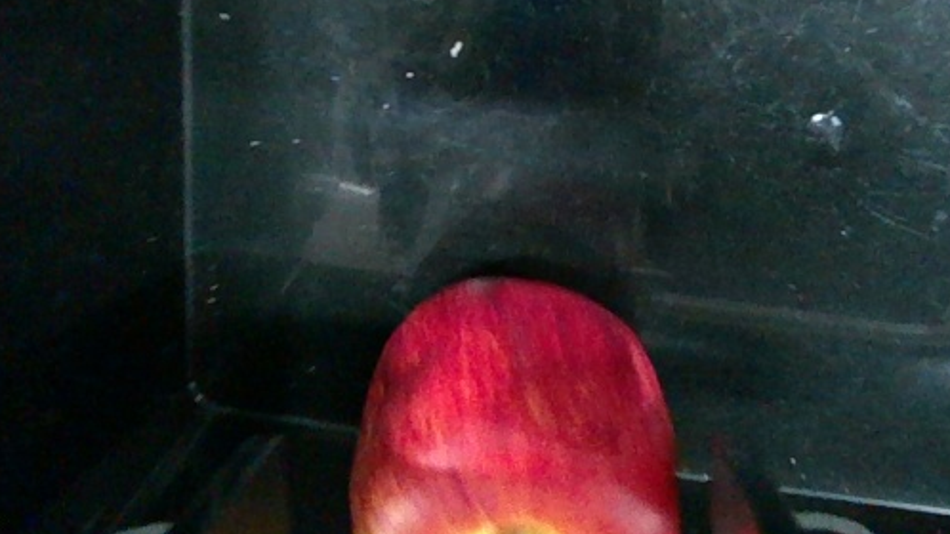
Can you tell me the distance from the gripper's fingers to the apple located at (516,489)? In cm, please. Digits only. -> 3
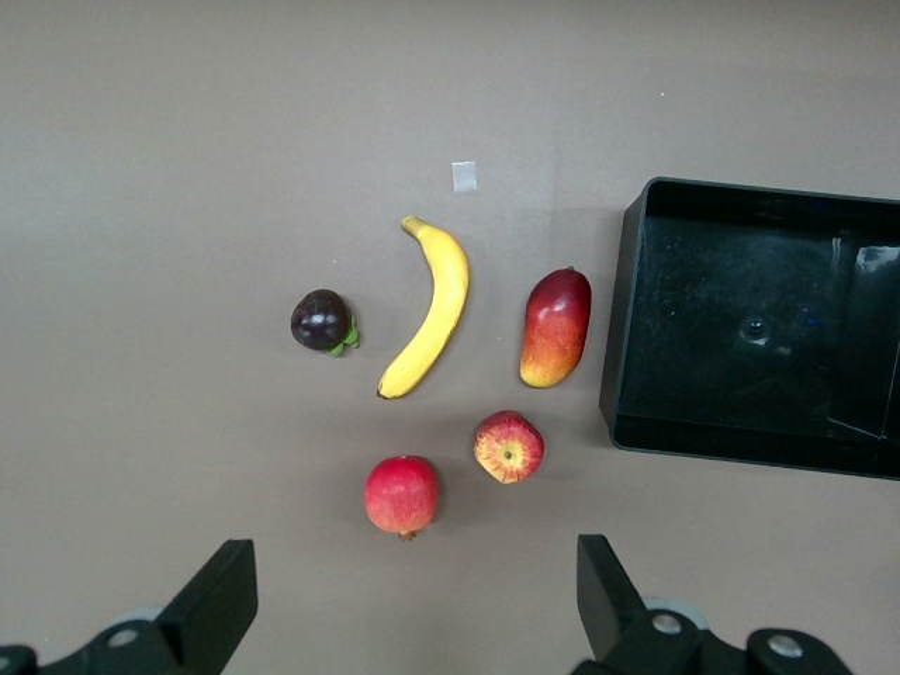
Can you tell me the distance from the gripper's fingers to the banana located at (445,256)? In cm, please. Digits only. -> 41
